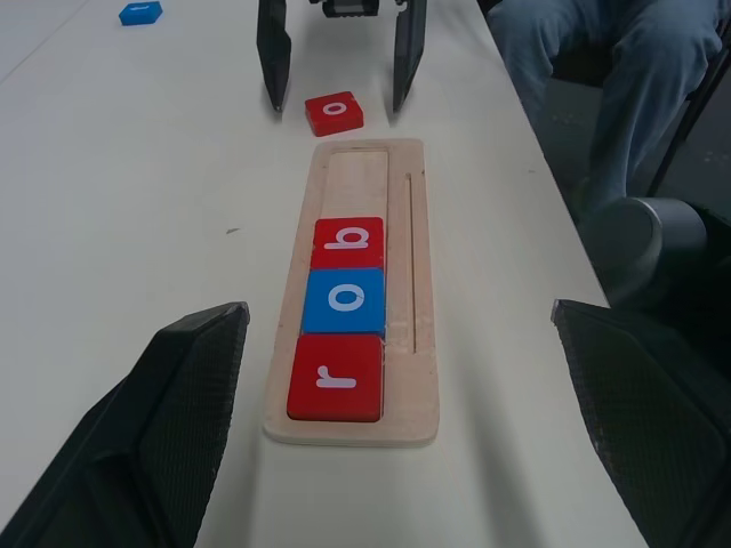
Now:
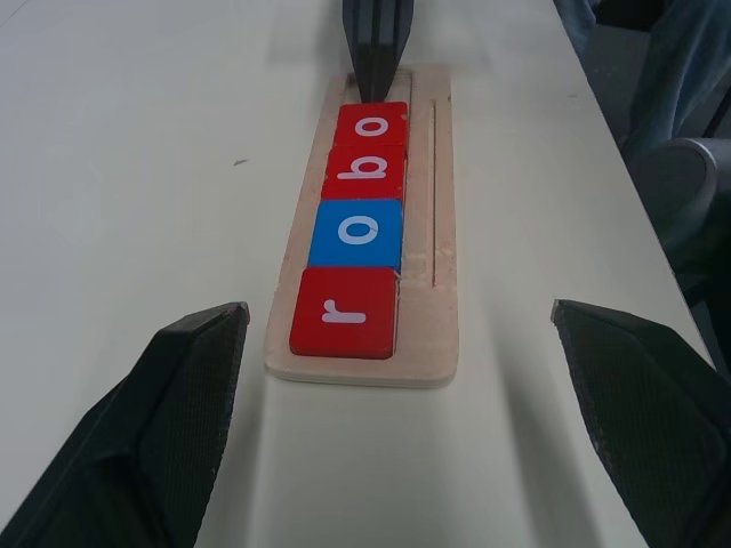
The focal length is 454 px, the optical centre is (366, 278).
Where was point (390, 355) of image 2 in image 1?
[378, 418]
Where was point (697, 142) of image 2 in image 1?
[643, 201]
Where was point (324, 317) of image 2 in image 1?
[318, 383]
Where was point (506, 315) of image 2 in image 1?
[479, 377]
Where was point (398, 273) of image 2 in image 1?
[382, 340]
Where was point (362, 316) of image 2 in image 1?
[353, 381]
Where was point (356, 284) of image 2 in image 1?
[346, 352]
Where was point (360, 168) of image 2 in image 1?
[344, 238]
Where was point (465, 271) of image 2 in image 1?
[442, 335]
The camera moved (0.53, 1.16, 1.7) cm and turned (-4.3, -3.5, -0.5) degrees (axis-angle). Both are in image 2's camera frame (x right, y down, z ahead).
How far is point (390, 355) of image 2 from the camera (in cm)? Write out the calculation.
Same point in image 1: (378, 418)
Lens distortion: small
Corrected for the turn = (378, 418) rotated by (4.3, 3.5, 0.5) degrees = (404, 382)
Disparity in y = 382 - 355 = 27 px
Pixels from centre = 382 - 278 = 104 px
Depth = (focal length · move down - pixels from centre · move ahead) / disparity = (454 · 1.16 - 104 · 1.7) / 27 = (526.64 - 176.8) / 27 = 349.84 / 27 = 13.0 cm
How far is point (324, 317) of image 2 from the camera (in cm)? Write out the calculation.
Same point in image 1: (318, 383)
Lens distortion: small
Corrected for the turn = (318, 383) rotated by (4.3, 3.5, 0.5) degrees = (346, 347)
Disparity in y = 347 - 317 = 30 px
Pixels from centre = 347 - 278 = 69 px
Depth = (focal length · move down - pixels from centre · move ahead) / disparity = (454 · 1.16 - 69 · 1.7) / 30 = (526.64 - 117.3) / 30 = 409.34 / 30 = 13.6 cm
